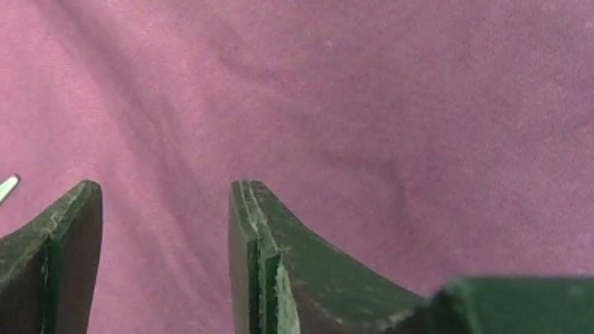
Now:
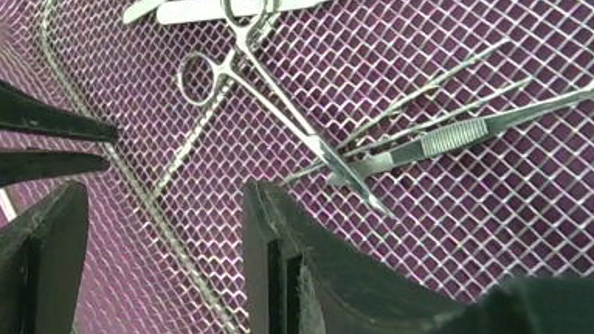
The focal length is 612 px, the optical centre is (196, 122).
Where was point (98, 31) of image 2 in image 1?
out of view
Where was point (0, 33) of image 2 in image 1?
out of view
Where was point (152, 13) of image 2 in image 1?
out of view
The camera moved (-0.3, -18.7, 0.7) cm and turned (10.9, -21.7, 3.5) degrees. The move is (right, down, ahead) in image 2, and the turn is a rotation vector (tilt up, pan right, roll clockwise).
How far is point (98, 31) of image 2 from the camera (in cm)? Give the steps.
Match in image 1: out of view, so can't triangulate
Depth by eye ≈ 34.4 cm
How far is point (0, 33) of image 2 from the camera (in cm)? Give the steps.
Match in image 1: out of view, so can't triangulate
Depth by eye ≈ 38.2 cm
